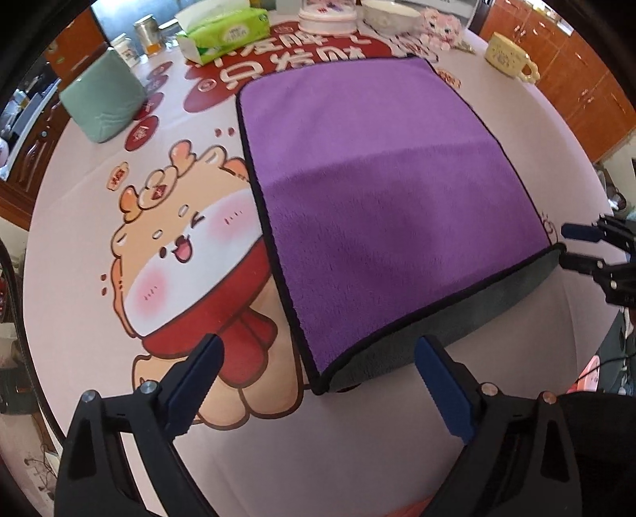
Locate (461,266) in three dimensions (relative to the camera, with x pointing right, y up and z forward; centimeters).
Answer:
(11.7, 0.2, 17.4)

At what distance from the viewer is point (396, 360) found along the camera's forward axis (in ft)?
0.480

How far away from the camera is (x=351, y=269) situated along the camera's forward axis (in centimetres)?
17.2

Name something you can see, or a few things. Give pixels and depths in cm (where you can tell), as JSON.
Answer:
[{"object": "green roll", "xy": [103, 99]}, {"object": "purple towel", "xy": [378, 191], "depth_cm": 18.7}, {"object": "green tissue pack", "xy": [223, 34]}, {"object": "grey underside", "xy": [437, 334]}]

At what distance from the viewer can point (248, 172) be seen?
194 mm

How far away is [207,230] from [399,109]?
230 millimetres

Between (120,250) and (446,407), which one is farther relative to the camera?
(120,250)

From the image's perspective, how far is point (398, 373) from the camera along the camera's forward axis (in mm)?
160

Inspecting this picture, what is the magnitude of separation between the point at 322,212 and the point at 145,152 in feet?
0.734

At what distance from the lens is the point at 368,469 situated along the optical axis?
14.1 cm

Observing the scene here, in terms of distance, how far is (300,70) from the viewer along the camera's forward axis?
229 mm

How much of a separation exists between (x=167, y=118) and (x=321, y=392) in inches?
13.29

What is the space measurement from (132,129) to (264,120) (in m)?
0.203

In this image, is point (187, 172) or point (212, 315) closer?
point (212, 315)

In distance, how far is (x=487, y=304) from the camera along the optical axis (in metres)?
0.153

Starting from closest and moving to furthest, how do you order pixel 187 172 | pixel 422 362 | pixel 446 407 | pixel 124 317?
pixel 446 407
pixel 422 362
pixel 124 317
pixel 187 172

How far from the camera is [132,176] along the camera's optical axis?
7.89 inches

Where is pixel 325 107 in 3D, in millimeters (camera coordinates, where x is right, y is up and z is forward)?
(10, 165, 210)
